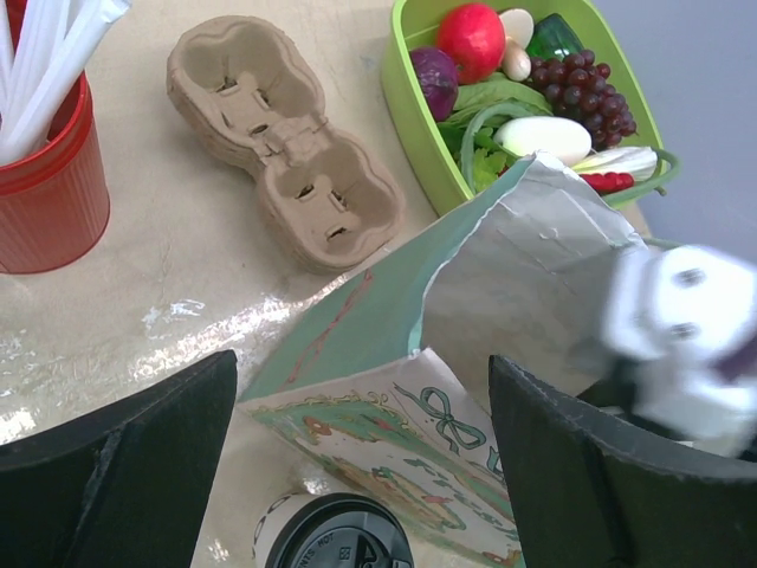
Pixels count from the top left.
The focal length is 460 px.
Q1. Along the gripper's pointing direction, would the bag at (521, 272) lie beyond a 5cm advance? Return a boolean.
A1. True

Q2. Measure the sideways offset of the bag at (521, 272) from the jaws. Answer in centimetres.
A2. 7.8cm right

